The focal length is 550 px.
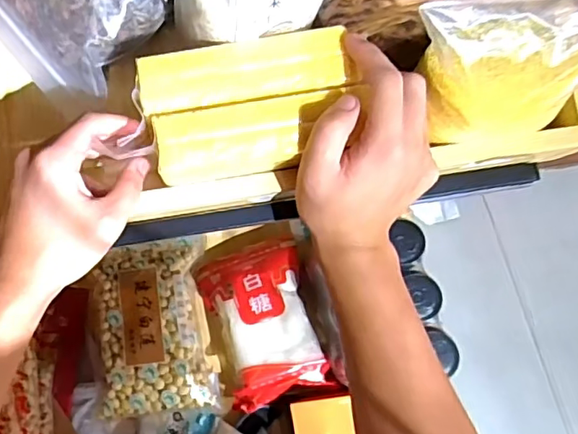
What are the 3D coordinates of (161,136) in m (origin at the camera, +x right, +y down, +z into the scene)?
(-0.084, -0.053, 0.349)

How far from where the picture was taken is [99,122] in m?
0.347

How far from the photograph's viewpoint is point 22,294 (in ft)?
1.041

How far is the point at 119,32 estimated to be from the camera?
0.386 meters

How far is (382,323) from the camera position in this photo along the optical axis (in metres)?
0.366

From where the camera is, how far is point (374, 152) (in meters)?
0.351

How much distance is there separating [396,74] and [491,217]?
115.1 cm

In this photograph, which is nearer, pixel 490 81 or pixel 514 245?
pixel 490 81

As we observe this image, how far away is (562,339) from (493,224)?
0.289m

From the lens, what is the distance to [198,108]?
35.8cm

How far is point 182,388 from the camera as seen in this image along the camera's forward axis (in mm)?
607

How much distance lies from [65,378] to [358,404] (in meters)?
0.489

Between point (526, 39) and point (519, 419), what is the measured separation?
1.212 metres

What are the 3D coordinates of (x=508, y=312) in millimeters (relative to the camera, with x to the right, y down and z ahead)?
(500, 222, 1392)

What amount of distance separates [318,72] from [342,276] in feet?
0.451

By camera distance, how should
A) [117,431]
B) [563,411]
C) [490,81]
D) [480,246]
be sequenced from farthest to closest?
[480,246] > [563,411] > [117,431] > [490,81]

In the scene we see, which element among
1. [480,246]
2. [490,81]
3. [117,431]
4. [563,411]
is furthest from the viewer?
[480,246]

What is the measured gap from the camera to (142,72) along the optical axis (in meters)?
0.353

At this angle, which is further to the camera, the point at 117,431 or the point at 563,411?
the point at 563,411

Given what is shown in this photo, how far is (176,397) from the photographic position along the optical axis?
0.604 meters

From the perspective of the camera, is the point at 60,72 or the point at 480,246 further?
the point at 480,246

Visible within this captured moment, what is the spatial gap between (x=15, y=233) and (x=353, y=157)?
21.9cm

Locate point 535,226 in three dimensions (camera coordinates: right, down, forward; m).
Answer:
(0.557, 0.021, 1.388)
